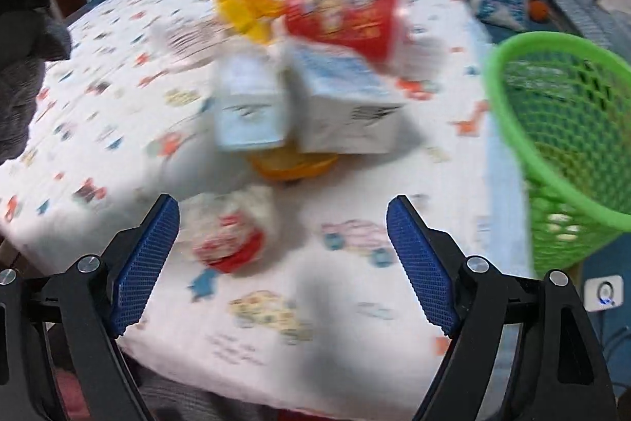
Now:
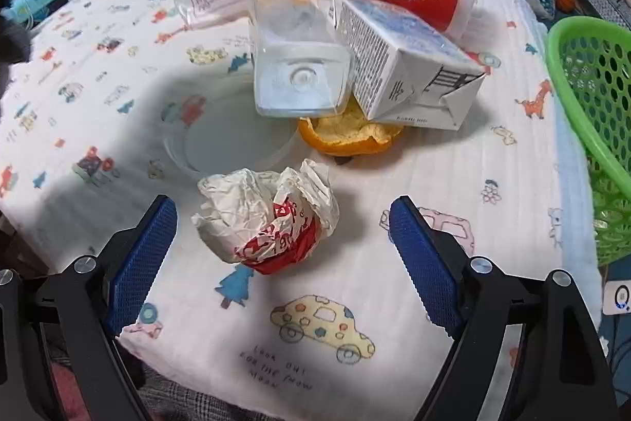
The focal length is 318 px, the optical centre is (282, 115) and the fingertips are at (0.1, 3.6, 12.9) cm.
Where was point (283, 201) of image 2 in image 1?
[230, 214]
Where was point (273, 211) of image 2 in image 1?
[221, 221]
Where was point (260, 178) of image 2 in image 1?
[215, 198]
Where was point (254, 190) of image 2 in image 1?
[206, 207]
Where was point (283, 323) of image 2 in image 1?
[239, 312]
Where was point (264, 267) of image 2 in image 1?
[221, 265]
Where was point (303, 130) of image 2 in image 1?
[254, 160]
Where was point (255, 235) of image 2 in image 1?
[209, 239]
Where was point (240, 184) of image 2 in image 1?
[197, 203]
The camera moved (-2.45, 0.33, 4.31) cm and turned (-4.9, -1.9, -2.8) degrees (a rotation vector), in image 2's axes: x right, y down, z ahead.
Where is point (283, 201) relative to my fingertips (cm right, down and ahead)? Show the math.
In image 1: (230, 214)
Lens distortion: too large to triangulate
Estimated depth ≈ 12.0 cm
Right of the camera = (x − centre x) × depth ÷ focal length = (283 − 282) × 12.0 ÷ 318 = 0.0 cm
Down from the camera = (y − centre y) × depth ÷ focal length = (201 − 115) × 12.0 ÷ 318 = 3.2 cm
From the fingertips = (right, down, depth) − fingertips = (0.0, 3.2, 12.0) − (0.1, 3.6, 12.9) = (-0.1, -0.4, -0.9) cm
Is that point where the fingertips would close? yes
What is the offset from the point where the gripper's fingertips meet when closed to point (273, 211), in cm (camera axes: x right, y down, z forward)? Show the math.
In image 1: (221, 221)
Lens distortion: too large to triangulate
Estimated depth ≈ 11.8 cm
Right of the camera = (x − centre x) × depth ÷ focal length = (273 − 282) × 11.8 ÷ 318 = -0.3 cm
Down from the camera = (y − centre y) × depth ÷ focal length = (211 − 115) × 11.8 ÷ 318 = 3.6 cm
From the fingertips = (right, down, depth) − fingertips = (-0.3, 3.6, 11.8) − (0.1, 3.6, 12.9) = (-0.4, 0.0, -1.1) cm
Is that point where the fingertips would close? yes
